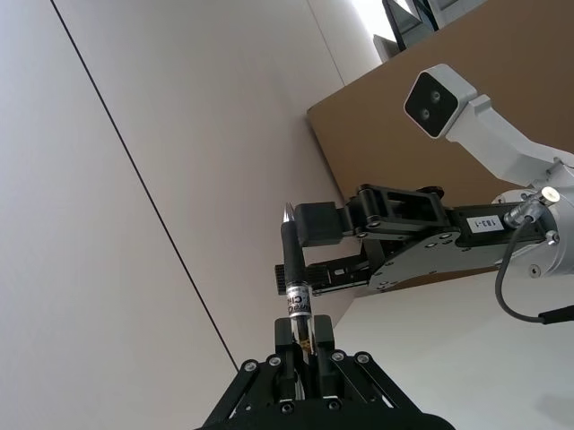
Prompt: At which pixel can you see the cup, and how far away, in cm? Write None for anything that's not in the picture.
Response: None

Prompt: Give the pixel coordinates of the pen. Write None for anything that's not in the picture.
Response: (295, 287)

